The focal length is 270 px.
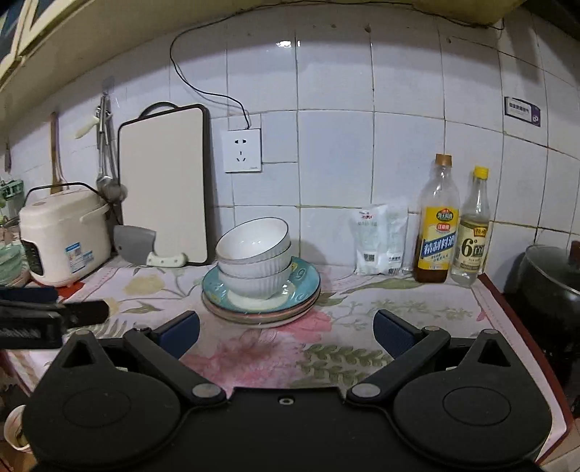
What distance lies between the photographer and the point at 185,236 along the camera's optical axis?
0.600 metres

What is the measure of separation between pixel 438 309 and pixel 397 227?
0.610ft

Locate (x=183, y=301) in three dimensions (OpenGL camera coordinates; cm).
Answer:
(-19.2, -9.2, -47.7)

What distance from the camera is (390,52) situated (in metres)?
0.401

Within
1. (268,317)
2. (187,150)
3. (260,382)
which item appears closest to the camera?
(260,382)

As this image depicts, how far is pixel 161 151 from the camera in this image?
556mm

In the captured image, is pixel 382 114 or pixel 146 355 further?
pixel 382 114

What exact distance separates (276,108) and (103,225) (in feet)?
1.745

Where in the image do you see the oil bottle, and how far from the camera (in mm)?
(437, 232), 470 mm

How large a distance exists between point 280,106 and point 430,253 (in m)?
0.424

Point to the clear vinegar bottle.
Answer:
(471, 232)

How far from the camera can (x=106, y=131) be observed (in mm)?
567

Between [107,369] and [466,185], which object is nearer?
[107,369]

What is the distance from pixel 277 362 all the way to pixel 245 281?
0.126 m

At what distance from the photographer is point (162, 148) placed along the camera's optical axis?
0.553m

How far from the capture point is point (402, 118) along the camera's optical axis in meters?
0.455

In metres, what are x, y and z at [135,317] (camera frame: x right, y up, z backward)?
(-0.272, -0.117, -0.424)

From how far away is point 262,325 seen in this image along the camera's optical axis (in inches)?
15.36

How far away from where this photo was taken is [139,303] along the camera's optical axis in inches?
18.47
